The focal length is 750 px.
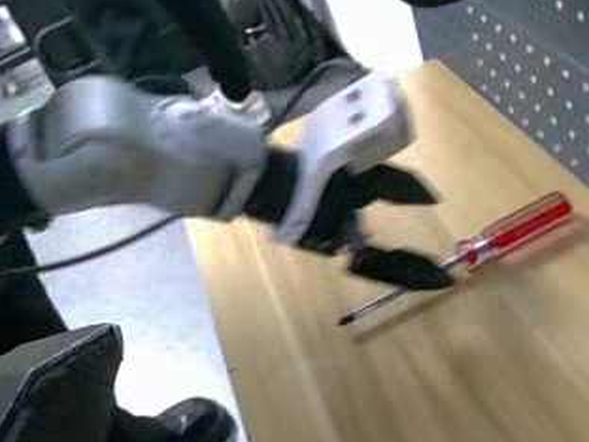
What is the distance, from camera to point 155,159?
1.286 feet

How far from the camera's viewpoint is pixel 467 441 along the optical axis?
400 mm

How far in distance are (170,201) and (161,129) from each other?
0.041 metres

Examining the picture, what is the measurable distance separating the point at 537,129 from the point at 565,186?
2.45 inches

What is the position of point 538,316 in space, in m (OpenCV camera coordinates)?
(0.152, 0.059, 0.455)

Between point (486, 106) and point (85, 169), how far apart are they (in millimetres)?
397

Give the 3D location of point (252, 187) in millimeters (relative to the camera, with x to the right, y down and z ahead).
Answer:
(-24, -18, 427)

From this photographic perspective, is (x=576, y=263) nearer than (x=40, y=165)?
No

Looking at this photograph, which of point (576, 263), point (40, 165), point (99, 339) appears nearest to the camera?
point (99, 339)

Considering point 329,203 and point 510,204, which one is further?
point 510,204

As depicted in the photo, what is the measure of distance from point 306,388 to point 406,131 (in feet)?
0.565

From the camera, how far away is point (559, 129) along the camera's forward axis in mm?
554

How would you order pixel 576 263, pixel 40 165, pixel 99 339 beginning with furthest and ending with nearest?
1. pixel 576 263
2. pixel 40 165
3. pixel 99 339

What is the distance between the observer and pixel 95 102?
1.260ft

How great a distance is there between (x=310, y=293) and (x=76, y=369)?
0.456m

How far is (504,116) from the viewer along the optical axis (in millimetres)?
644

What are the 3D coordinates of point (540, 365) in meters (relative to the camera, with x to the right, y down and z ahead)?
(0.144, 0.084, 0.426)

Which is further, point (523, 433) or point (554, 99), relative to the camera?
point (554, 99)

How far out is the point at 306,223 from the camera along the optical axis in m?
0.438

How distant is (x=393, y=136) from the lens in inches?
16.39

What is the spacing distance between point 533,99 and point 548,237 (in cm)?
12.4

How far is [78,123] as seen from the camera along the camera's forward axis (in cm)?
37.8

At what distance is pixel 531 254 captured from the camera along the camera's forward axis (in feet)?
1.650
